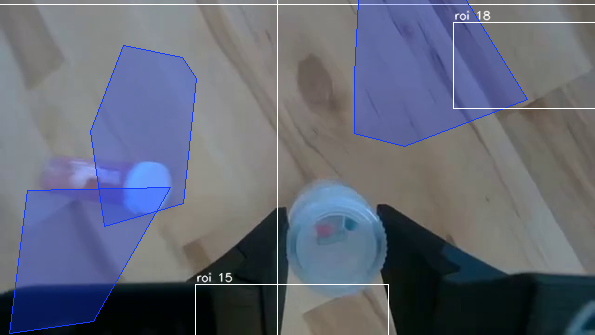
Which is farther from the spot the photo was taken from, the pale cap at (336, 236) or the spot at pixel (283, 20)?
The spot at pixel (283, 20).
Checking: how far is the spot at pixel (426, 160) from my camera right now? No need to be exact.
148 mm.
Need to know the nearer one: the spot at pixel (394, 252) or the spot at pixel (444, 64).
The spot at pixel (394, 252).
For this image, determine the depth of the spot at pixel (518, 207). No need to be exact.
143 mm.
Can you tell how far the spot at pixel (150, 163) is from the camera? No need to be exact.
157 mm.
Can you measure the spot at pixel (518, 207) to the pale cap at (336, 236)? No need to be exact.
107 mm.
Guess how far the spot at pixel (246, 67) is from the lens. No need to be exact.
158 mm.
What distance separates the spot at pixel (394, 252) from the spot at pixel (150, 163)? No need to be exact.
132 mm.
